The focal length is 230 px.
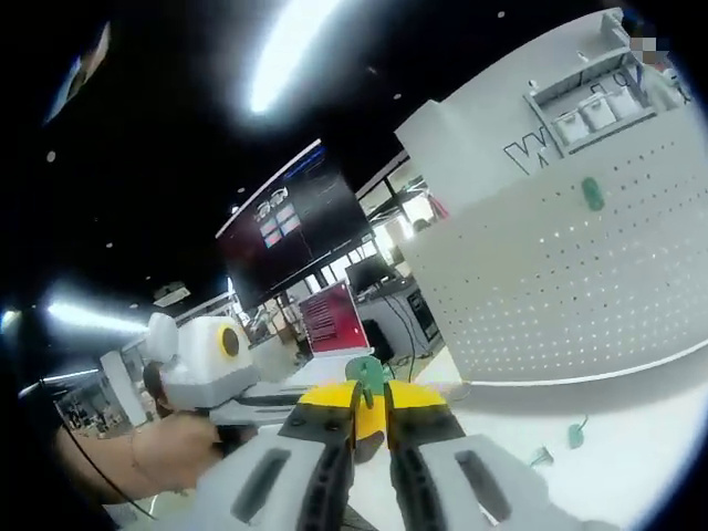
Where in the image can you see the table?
[620,465]

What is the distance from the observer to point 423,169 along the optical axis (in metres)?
2.775

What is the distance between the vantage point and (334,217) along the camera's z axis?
646 millimetres

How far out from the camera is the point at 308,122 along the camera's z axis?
6.876ft

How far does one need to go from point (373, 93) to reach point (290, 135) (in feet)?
3.376

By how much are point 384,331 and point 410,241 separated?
7.785 ft

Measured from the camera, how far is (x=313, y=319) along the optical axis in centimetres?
88.8

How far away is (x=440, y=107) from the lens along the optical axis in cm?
229.8

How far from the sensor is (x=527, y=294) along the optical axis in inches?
12.29

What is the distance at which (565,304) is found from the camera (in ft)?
0.862

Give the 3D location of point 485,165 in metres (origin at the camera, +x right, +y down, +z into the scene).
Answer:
(1.352, -1.235, 2.273)

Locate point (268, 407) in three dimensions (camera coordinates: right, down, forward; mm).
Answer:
(-67, 90, 127)

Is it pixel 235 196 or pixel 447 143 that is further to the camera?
pixel 235 196

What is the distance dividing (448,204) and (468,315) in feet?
8.535

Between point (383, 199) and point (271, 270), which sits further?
point (383, 199)

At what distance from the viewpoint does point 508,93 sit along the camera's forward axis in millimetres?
1704

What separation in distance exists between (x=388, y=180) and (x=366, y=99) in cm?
215.2
